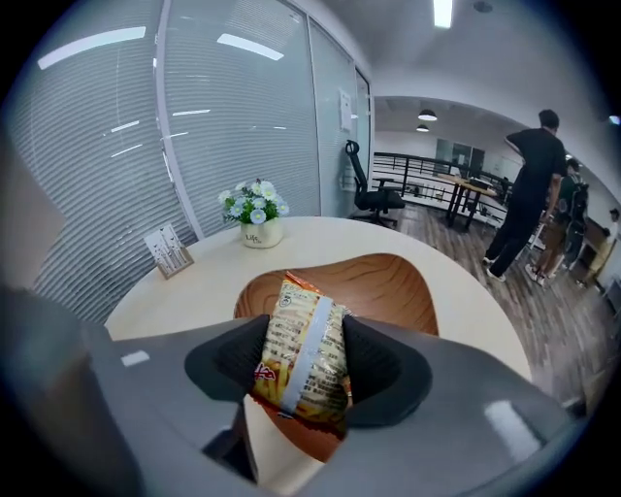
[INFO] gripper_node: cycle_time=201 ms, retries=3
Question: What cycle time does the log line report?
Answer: The log line reports a cycle time of 201 ms.

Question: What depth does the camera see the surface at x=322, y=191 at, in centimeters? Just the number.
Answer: 142.2

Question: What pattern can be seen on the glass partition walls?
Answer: The glass partitions have a pattern of thin horizontal stripes.

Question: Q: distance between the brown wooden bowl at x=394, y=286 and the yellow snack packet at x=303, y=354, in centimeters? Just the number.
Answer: 18.1

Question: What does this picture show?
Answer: A gripper holds a snack packet over a wooden bowl on a round table in an office, with a potted bunch of flowers nearby and people in the background.

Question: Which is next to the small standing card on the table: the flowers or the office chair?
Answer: Flowers

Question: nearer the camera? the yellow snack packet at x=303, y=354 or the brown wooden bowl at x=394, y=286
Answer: yellow snack packet

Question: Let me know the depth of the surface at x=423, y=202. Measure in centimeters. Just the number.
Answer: 256.3

